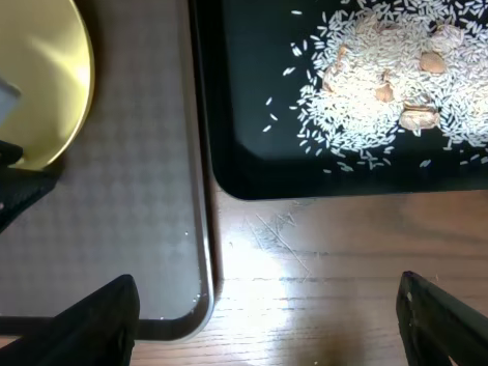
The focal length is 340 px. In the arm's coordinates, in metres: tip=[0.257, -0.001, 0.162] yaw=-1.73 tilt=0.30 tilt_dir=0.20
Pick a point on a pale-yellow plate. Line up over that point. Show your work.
Pale-yellow plate: pixel (21, 30)
Where the gripper would land: (284, 198)
Error right in the picture ≈ -0.212 m
Error up in the picture ≈ 0.126 m
Picture right, in the arm's axes = (cos(yaw), sin(yaw)) = (cos(-1.73), sin(-1.73)) = (-0.159, -0.987)
Picture up, in the arm's axes = (-sin(yaw), cos(yaw)) = (0.987, -0.159)
Move = error right × picture right + error up × picture up = -0.212 × (-0.159, -0.987) + 0.126 × (0.987, -0.159) = (0.158, 0.189) m
Target = tip + move = (0.257, -0.001) + (0.158, 0.189) = (0.415, 0.188) m
Length of the move = √(0.158² + 0.189²) = 0.246 m
Lined up before the move (within 0.02 m)? 0.246 ≥ 0.02, so no
